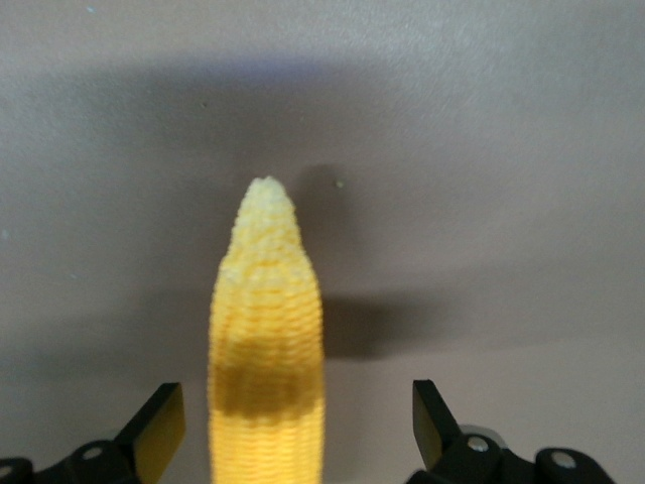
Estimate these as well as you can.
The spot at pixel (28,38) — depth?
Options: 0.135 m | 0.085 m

0.135 m

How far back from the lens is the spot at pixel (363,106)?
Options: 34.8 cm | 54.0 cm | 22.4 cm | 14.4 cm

14.4 cm

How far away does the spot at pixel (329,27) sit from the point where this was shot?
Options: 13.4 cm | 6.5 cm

13.4 cm

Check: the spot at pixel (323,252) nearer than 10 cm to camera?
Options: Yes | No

No

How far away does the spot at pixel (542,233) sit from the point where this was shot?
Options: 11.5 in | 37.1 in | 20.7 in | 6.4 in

6.4 in

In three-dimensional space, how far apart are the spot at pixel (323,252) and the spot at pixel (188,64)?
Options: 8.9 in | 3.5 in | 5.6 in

3.5 in

